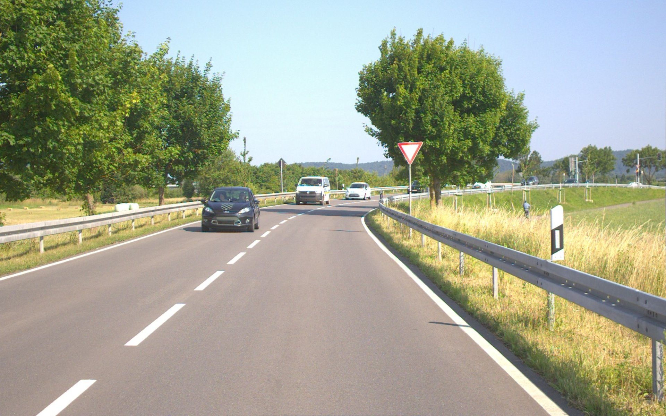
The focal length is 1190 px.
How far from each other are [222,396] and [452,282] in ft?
32.4

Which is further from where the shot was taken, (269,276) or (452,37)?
(452,37)

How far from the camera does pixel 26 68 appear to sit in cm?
3432

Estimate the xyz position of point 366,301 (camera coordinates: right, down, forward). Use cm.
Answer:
(46, 127, 1550)

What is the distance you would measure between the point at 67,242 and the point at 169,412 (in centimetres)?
2091

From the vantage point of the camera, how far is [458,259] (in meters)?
23.8

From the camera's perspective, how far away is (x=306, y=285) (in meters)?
18.1

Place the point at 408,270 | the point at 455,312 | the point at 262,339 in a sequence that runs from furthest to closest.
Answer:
the point at 408,270 > the point at 455,312 > the point at 262,339

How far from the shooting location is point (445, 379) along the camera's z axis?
9339mm

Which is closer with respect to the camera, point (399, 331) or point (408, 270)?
point (399, 331)

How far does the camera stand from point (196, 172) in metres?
60.9

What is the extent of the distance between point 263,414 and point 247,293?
8857 millimetres

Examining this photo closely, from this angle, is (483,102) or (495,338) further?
(483,102)

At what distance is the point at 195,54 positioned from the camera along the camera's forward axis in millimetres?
61019

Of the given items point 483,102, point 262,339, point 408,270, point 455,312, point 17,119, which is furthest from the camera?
point 483,102

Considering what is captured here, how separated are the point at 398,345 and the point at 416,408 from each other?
3.34m

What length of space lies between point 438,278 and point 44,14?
14.5 metres

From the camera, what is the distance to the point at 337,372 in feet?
31.9

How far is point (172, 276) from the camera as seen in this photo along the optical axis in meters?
19.4

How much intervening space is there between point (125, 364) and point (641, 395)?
4221 mm

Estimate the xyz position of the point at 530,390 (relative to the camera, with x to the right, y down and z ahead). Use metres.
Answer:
(1.50, 1.39, 8.92)

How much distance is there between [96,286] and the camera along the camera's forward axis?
57.3ft

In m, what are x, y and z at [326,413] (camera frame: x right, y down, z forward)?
(-0.03, 1.40, 7.97)
